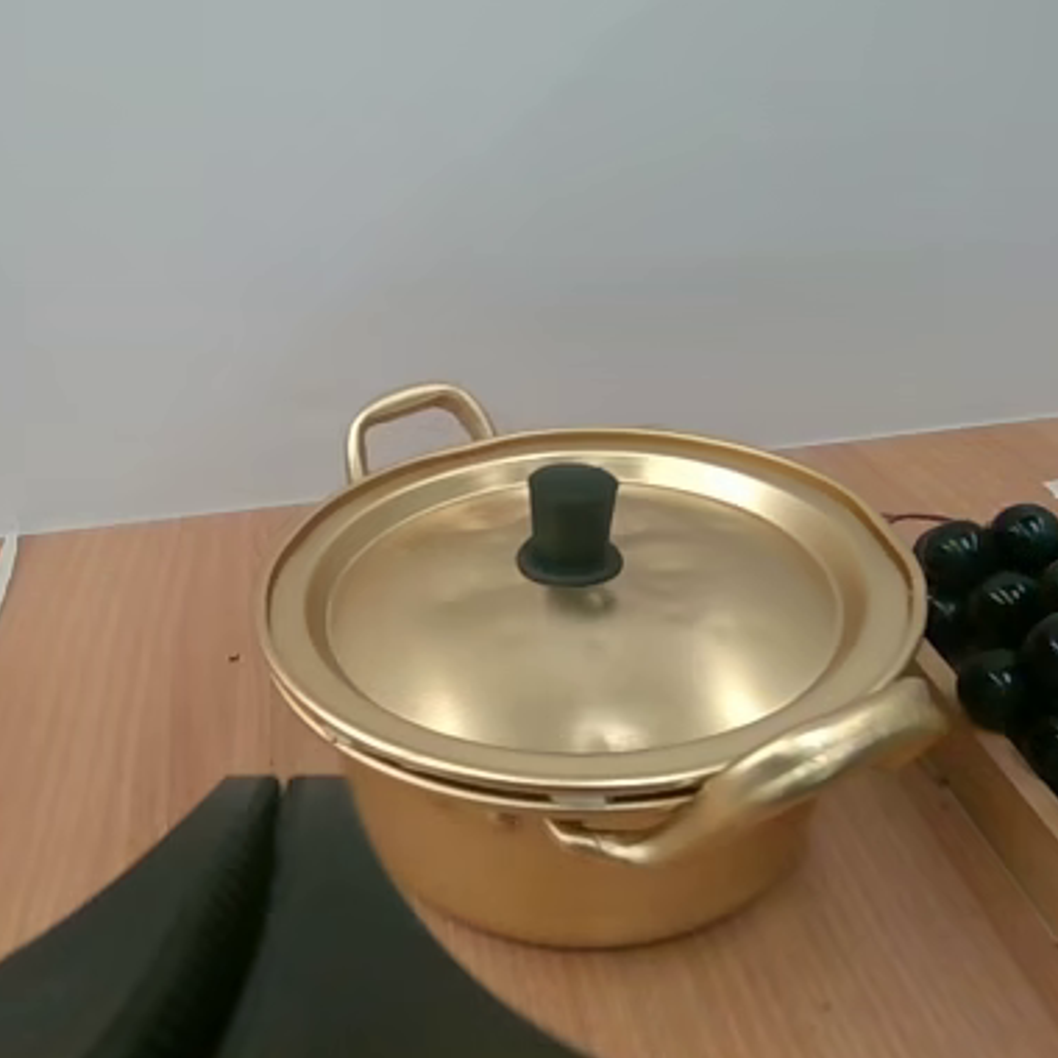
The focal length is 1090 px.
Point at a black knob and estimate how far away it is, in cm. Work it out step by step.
Location: (574, 522)
Edge pixels: (570, 463), (570, 588)
Span in the image = 588 - 463 = 125 px
Actual span ≈ 3.2 cm
Depth = focal length · actual span / span in the image = 1090 · 3.2 / 125 = 27.9 cm
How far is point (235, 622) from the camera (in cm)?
42.1
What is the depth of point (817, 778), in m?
0.197
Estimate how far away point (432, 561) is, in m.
0.303
